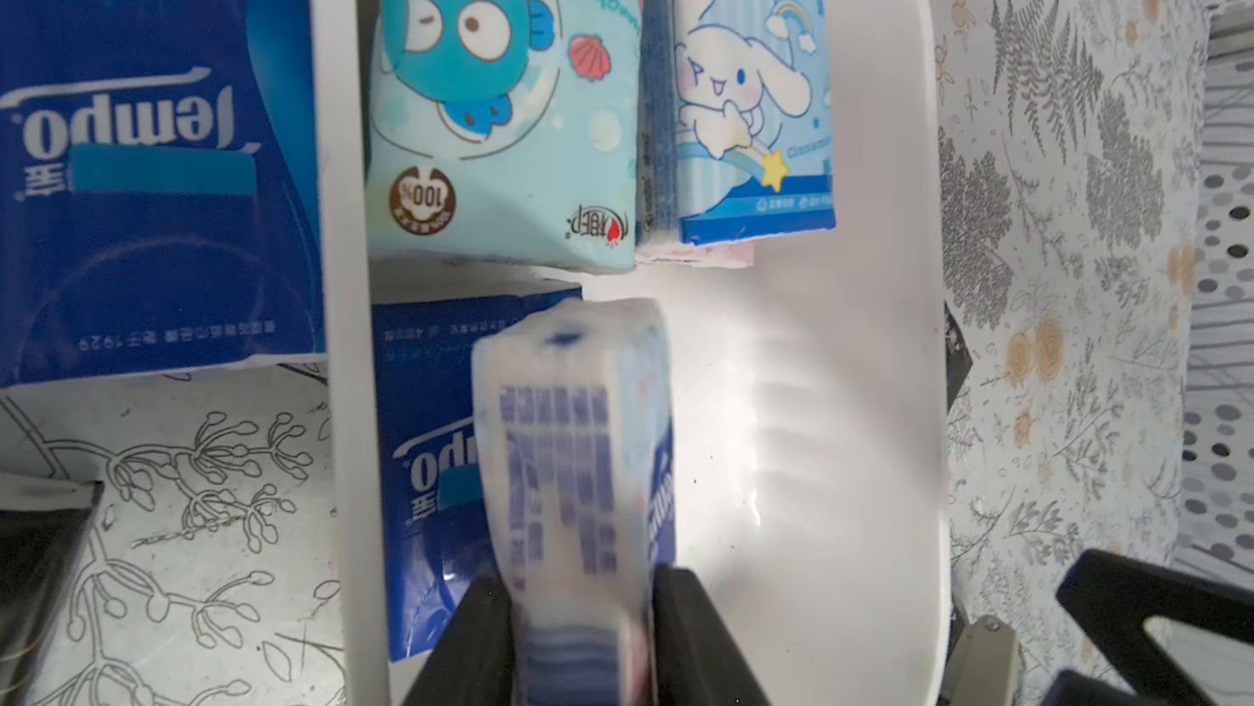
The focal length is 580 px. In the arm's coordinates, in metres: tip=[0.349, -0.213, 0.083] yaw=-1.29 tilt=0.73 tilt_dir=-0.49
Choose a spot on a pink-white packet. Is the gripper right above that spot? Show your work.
Pink-white packet: at (580, 446)
Spot straight below the gripper: (575, 595)
Offset right in the image ≈ -0.008 m
Offset up in the image ≈ 0.028 m
Image right, in the arm's axes = (cos(yaw), sin(yaw)) = (cos(-1.29), sin(-1.29)) = (0.277, -0.961)
Image up, in the arm's axes = (-sin(yaw), cos(yaw)) = (0.961, 0.277)
Move = offset right × image right + offset up × image up = -0.008 × (0.277, -0.961) + 0.028 × (0.961, 0.277) = (0.025, 0.015) m
New position = tip + move = (0.349, -0.213) + (0.025, 0.015) = (0.374, -0.198) m
Distance to move = √(0.025² + 0.015²) = 0.029 m
Lined up (within 0.02 m)? 0.029 ≥ 0.02, so no
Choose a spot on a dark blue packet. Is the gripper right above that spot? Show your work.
Dark blue packet: at (429, 446)
Spot straight below the gripper: (575, 595)
Offset right in the image ≈ -0.012 m
Offset up in the image ≈ 0.017 m
Image right, in the arm's axes = (cos(yaw), sin(yaw)) = (cos(-1.29), sin(-1.29)) = (0.277, -0.961)
Image up, in the arm's axes = (-sin(yaw), cos(yaw)) = (0.961, 0.277)
Move = offset right × image right + offset up × image up = -0.012 × (0.277, -0.961) + 0.017 × (0.961, 0.277) = (0.013, 0.016) m
New position = tip + move = (0.349, -0.213) + (0.013, 0.016) = (0.362, -0.197) m
Distance to move = √(0.013² + 0.016²) = 0.021 m
Lined up (within 0.02 m)? 0.021 ≥ 0.02, so no
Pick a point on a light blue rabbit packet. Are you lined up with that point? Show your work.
Light blue rabbit packet: at (737, 66)
Spot straight below the gripper: (575, 595)
Offset right in the image ≈ 0.048 m
Offset up in the image ≈ 0.094 m
Image right, in the arm's axes = (cos(yaw), sin(yaw)) = (cos(-1.29), sin(-1.29)) = (0.277, -0.961)
Image up, in the arm's axes = (-sin(yaw), cos(yaw)) = (0.961, 0.277)
Move = offset right × image right + offset up × image up = 0.048 × (0.277, -0.961) + 0.094 × (0.961, 0.277) = (0.104, -0.020) m
New position = tip + move = (0.349, -0.213) + (0.104, -0.020) = (0.453, -0.233) m
Distance to move = √(0.104² + (-0.020)²) = 0.106 m
Lined up (within 0.02 m)? 0.106 ≥ 0.02, so no
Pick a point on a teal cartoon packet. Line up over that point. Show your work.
Teal cartoon packet: at (499, 49)
Spot straight below the gripper: (575, 595)
Offset right in the image ≈ -0.008 m
Offset up in the image ≈ 0.088 m
Image right, in the arm's axes = (cos(yaw), sin(yaw)) = (cos(-1.29), sin(-1.29)) = (0.277, -0.961)
Image up, in the arm's axes = (-sin(yaw), cos(yaw)) = (0.961, 0.277)
Move = offset right × image right + offset up × image up = -0.008 × (0.277, -0.961) + 0.088 × (0.961, 0.277) = (0.082, 0.032) m
New position = tip + move = (0.349, -0.213) + (0.082, 0.032) = (0.431, -0.181) m
Distance to move = √(0.082² + 0.032²) = 0.088 m
Lined up before moving (within 0.02 m)? 0.088 ≥ 0.02, so no
